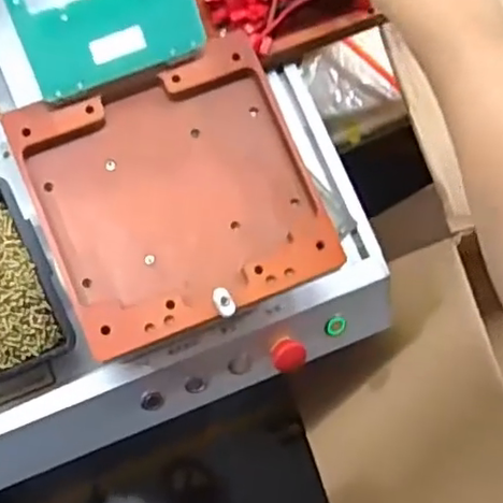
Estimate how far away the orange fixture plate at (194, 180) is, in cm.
49.6
